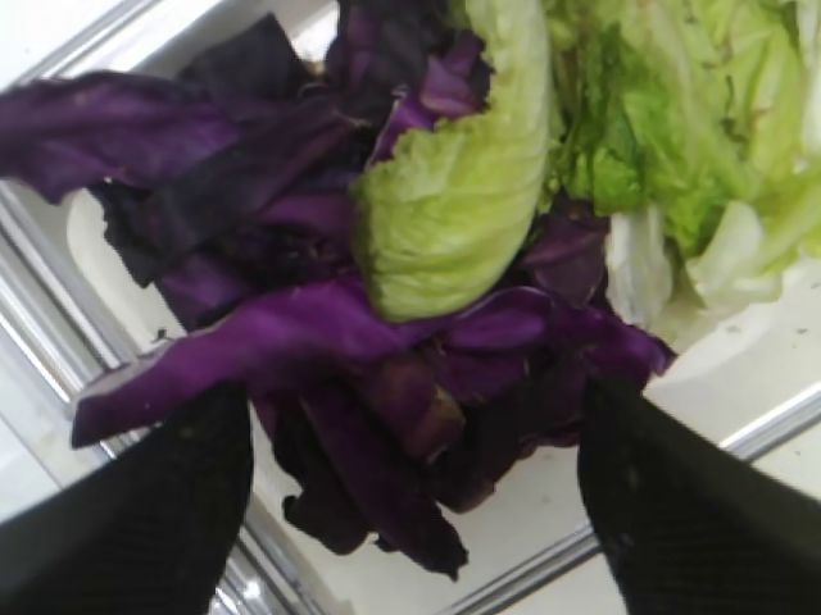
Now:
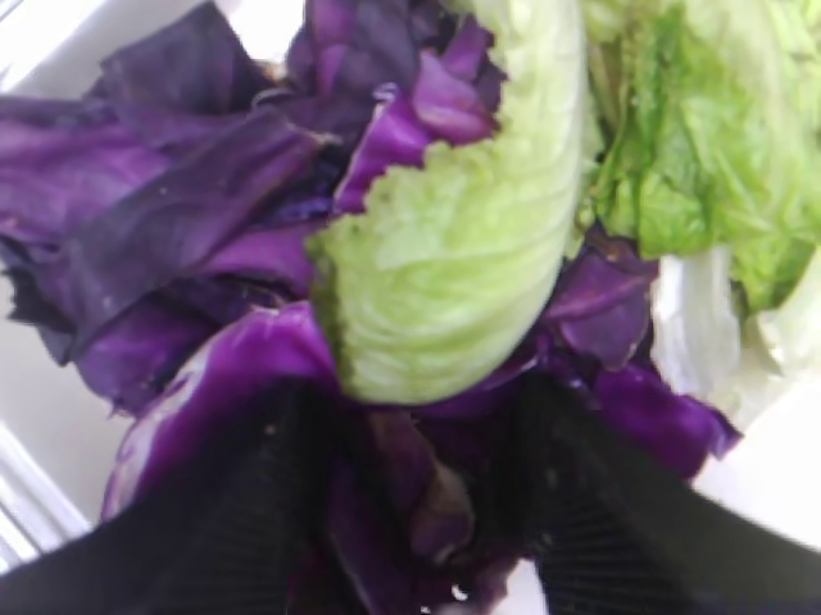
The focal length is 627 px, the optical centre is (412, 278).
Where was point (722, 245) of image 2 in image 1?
[655, 204]
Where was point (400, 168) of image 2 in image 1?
[416, 129]
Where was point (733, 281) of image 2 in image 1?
[666, 236]
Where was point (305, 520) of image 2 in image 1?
moved
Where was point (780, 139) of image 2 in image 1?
[694, 123]
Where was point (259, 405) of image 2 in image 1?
moved
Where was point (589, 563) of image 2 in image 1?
on the gripper
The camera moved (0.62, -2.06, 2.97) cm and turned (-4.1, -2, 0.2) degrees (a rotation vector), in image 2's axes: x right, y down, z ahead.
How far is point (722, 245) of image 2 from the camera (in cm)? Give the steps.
Match in image 1: (655, 204)
Lens distortion: small
With the camera's turn undone = (655, 204) rotated by (4.1, 2, -0.2) degrees = (683, 156)
Disparity in y = 156 - 245 = -89 px
Pixels from centre = 156 - 278 = -122 px
Depth = (focal length · move down - pixels from centre · move ahead) / disparity = (627 · (-2.06) - (-122) · 2.97) / (-89) = (-1291.62 - (-362.34)) / (-89) = -929.28 / (-89) = 10.4 cm
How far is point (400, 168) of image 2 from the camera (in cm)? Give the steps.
Match in image 1: (416, 129)
Lens distortion: small
With the camera's turn undone = (416, 129) rotated by (4.1, 2, -0.2) degrees = (438, 80)
Disparity in y = 80 - 168 = -88 px
Pixels from centre = 80 - 278 = -198 px
Depth = (focal length · move down - pixels from centre · move ahead) / disparity = (627 · (-2.06) - (-198) · 2.97) / (-88) = (-1291.62 - (-588.06)) / (-88) = -703.56 / (-88) = 8.0 cm
